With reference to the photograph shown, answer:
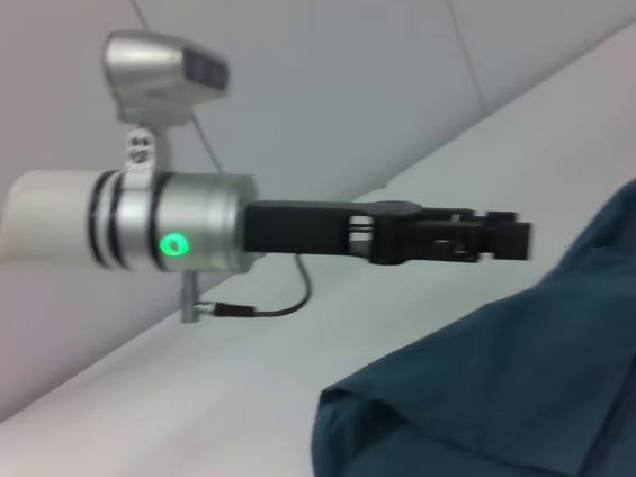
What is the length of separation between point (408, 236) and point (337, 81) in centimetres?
51.9

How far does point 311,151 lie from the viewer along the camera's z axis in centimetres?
90.6

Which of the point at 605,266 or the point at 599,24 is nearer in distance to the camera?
the point at 605,266

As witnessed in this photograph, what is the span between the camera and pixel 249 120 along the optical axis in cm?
86.4

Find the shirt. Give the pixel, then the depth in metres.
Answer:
(516, 410), 0.412 metres

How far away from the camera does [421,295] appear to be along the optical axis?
1.993ft

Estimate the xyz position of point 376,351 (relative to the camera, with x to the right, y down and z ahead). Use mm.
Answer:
(48, 93, 560)

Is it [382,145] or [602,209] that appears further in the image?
[382,145]

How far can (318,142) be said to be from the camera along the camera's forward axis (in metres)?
0.907

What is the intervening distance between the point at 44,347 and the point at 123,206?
0.463 metres

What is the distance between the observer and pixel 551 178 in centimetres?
70.3

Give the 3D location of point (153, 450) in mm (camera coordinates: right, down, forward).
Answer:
(-140, 181, 588)

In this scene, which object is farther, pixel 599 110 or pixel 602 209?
pixel 599 110

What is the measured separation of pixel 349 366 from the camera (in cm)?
56.1

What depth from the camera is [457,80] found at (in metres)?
0.974

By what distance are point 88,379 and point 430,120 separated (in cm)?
56.5

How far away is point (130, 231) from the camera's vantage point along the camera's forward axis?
1.394 ft

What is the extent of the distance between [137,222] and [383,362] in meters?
0.203
